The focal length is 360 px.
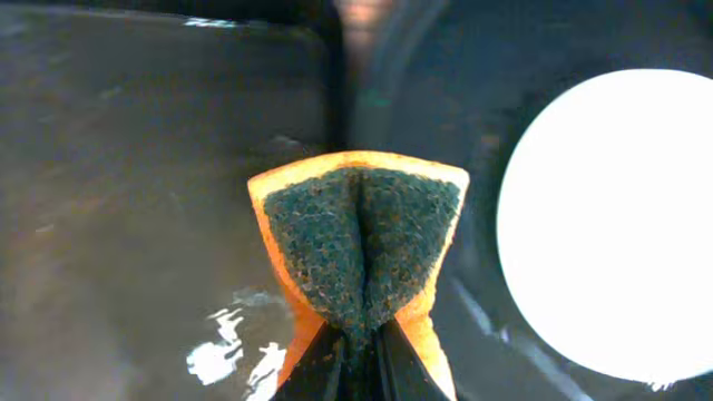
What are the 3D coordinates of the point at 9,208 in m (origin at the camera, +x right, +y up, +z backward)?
(-0.162, -0.004, -0.166)

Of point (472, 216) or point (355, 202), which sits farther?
point (472, 216)

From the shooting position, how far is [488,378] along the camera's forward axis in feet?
0.749

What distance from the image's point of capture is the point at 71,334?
0.568 ft

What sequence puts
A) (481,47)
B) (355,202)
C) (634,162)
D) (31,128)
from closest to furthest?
(355,202) → (31,128) → (481,47) → (634,162)

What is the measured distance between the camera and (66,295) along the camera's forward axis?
0.565ft

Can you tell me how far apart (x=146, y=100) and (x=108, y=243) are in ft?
0.238

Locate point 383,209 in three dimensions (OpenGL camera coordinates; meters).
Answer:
(0.006, -0.002, -0.090)

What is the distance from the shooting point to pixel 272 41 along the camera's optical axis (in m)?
0.192

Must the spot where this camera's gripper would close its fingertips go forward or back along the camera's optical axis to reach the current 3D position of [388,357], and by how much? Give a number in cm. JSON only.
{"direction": "back", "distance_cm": 2.7}

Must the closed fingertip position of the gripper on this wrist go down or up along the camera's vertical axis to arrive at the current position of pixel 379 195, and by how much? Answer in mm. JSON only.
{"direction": "up", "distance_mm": 35}

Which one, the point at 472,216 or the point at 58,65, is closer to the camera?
the point at 58,65

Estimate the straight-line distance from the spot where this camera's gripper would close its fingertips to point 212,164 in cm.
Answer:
12.9

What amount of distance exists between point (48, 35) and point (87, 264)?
0.359 feet

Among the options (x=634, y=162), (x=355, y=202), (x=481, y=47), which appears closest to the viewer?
(x=355, y=202)

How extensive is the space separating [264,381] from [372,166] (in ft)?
0.517

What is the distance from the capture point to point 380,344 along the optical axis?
73mm

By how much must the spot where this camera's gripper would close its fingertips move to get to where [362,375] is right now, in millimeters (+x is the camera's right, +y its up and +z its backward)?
(2, -4, 18)

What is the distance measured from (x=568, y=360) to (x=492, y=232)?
107 millimetres

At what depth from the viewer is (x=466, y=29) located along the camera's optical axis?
8.58 inches

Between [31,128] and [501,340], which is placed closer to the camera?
[31,128]

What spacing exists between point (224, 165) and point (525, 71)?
0.191m

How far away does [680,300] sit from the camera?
0.254 meters

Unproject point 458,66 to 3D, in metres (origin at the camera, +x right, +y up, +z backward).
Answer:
(0.060, 0.081, -0.217)

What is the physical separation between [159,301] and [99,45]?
0.129m

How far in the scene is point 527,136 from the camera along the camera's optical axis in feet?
0.742

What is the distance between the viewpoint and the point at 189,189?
184mm
